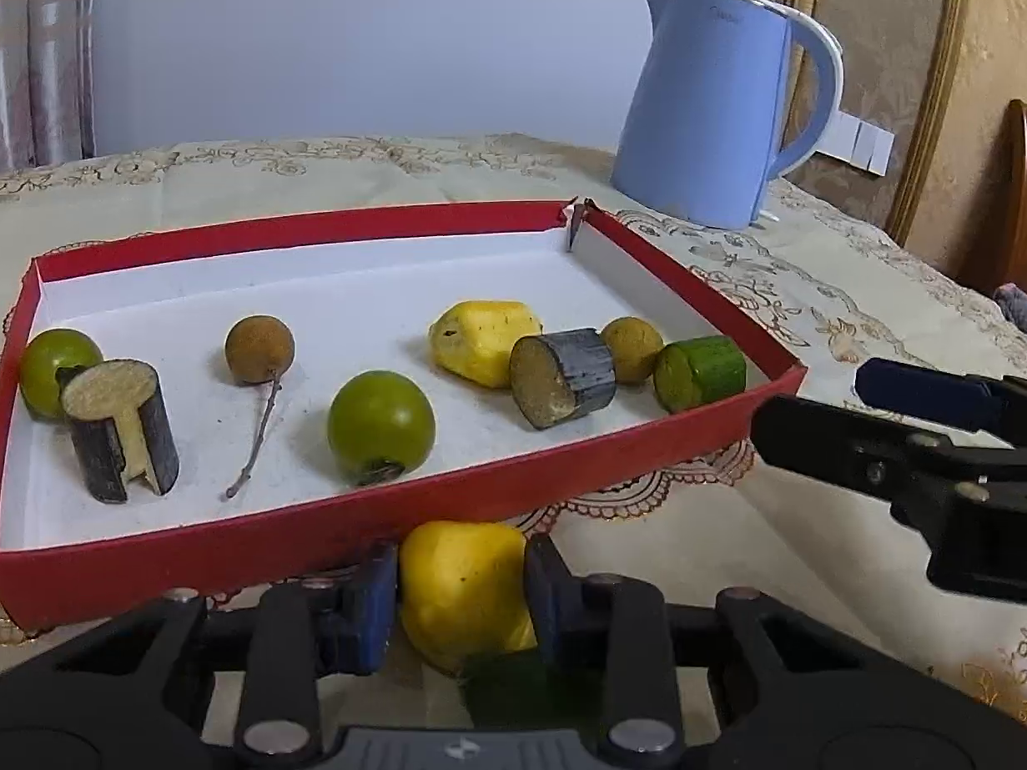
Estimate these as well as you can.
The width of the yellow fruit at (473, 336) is 3 cm.
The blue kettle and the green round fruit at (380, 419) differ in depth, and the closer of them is the green round fruit.
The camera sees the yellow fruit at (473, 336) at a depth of 25 cm.
